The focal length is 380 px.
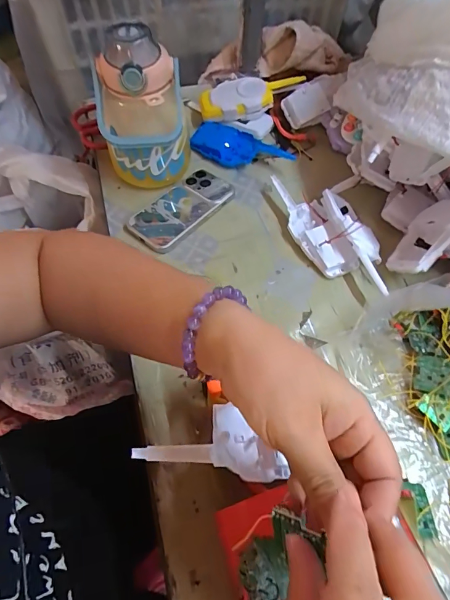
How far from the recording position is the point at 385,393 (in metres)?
0.39

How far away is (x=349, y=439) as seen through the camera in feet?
0.63

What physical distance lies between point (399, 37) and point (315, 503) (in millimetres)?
455

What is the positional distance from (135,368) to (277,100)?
0.47 meters

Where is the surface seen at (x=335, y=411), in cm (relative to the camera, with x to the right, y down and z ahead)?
(5.6, 5.7, 19.3)

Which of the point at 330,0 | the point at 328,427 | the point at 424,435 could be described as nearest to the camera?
the point at 328,427

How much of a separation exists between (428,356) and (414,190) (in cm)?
22.2

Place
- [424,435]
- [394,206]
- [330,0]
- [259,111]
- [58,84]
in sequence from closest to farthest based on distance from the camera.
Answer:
[424,435] < [394,206] < [259,111] < [330,0] < [58,84]

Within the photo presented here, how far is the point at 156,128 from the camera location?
0.48 meters

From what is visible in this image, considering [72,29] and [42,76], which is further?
[42,76]

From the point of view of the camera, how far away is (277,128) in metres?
0.59

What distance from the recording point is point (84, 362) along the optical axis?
2.147 ft

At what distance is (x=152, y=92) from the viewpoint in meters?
0.44

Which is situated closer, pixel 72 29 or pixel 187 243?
pixel 187 243

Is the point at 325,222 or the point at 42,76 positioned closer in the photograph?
the point at 325,222

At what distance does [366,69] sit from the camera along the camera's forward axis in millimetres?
446

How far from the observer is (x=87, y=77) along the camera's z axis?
0.76m

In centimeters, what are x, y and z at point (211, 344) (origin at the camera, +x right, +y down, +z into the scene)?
(-0.8, 2.5, 21.9)

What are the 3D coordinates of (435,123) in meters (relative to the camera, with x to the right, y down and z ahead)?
(0.203, -0.171, 0.368)

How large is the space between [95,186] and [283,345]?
49.0 cm

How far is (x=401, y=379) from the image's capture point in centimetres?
39.4

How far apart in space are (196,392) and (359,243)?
0.25m

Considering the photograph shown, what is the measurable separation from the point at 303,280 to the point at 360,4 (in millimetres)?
783
